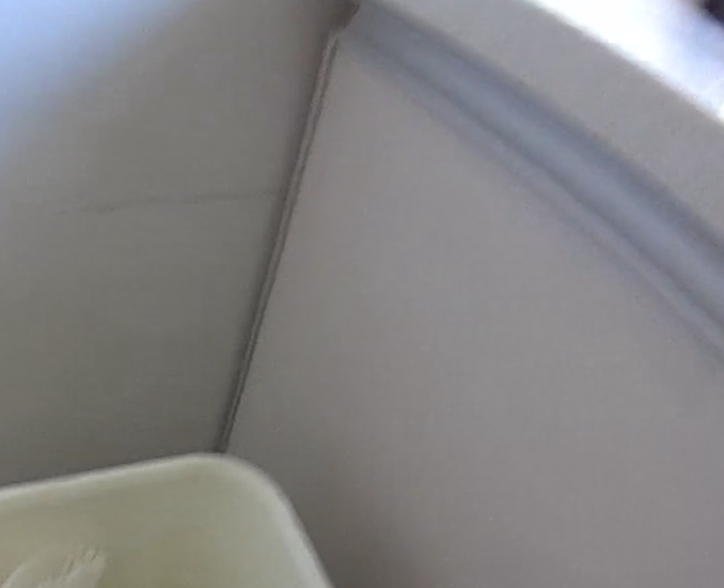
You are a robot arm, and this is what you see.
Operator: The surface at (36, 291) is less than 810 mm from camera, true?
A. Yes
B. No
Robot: A
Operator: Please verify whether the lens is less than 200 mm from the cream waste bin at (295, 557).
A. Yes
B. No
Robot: B
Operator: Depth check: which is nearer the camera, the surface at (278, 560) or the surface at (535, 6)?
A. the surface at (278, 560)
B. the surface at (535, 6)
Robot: B
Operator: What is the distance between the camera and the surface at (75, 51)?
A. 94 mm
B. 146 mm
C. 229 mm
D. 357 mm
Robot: D
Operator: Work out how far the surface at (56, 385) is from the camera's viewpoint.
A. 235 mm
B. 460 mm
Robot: B
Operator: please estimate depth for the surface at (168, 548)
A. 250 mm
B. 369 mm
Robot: B
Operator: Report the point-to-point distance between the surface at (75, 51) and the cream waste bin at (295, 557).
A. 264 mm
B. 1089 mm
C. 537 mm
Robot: A
